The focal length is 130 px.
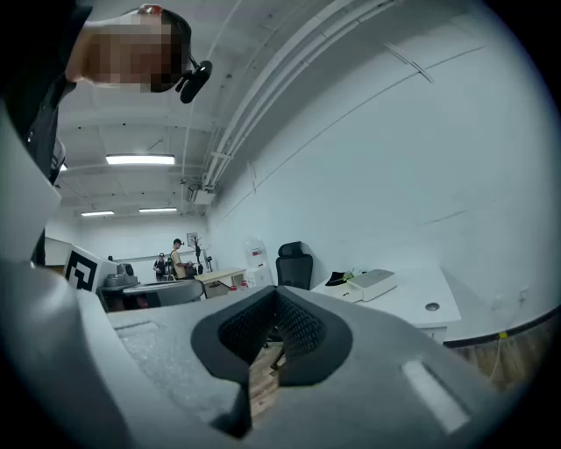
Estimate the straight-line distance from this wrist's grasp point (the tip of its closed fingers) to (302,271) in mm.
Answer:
1342

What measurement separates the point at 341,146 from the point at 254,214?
5.443ft

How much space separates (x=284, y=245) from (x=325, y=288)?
0.76 m

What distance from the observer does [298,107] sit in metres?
1.35

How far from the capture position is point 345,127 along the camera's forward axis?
972 millimetres

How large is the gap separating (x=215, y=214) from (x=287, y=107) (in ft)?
12.99

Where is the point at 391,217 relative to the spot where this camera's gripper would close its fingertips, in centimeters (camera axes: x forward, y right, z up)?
(69.7, 82.3, 10.2)

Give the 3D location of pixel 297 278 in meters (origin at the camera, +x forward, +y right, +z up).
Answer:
(1.373, 0.197, -0.591)

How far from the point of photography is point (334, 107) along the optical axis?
100.9 centimetres

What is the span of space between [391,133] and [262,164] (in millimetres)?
1713

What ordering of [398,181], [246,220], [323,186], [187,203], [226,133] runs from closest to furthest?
[398,181], [323,186], [226,133], [246,220], [187,203]

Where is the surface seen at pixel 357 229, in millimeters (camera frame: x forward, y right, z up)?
(1014, 646, -46)

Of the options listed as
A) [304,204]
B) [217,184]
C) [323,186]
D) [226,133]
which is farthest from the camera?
[217,184]

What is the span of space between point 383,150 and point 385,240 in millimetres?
686

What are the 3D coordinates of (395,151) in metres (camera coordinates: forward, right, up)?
(0.714, 0.847, 0.529)

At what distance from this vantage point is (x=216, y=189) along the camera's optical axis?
3953 mm

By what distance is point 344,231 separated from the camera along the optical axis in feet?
3.62

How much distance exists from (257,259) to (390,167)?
1942 mm

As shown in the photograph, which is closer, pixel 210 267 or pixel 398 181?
pixel 398 181

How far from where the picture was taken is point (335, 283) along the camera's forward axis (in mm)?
955

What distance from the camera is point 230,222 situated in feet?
10.46

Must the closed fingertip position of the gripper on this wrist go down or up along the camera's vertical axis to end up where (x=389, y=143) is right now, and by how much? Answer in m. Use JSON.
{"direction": "up", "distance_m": 0.653}

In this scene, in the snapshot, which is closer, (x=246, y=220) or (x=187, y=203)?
(x=246, y=220)

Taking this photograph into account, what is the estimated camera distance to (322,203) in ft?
4.13

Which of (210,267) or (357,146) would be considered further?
(210,267)

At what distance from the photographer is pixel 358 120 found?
87.6 centimetres

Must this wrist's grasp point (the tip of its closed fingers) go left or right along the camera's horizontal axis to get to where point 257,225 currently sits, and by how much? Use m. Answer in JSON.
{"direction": "left", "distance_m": 0.365}
